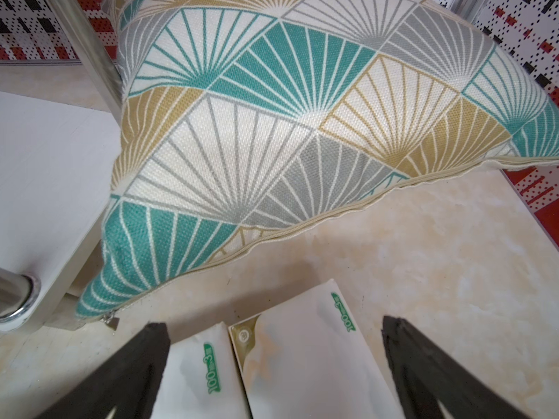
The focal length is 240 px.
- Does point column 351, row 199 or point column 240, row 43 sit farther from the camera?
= point column 351, row 199
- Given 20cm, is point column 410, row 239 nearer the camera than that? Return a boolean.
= False
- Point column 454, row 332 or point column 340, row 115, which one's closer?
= point column 340, row 115
